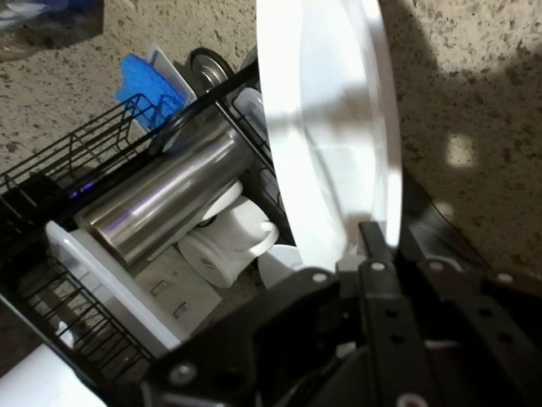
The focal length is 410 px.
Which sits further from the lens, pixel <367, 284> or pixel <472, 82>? Pixel <472, 82>.
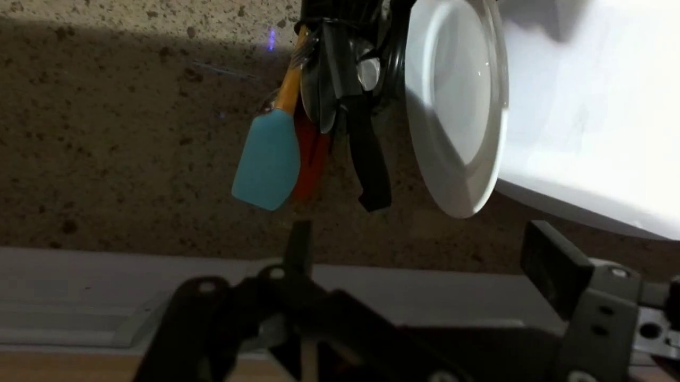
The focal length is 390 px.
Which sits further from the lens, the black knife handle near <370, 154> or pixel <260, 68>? Pixel <260, 68>.
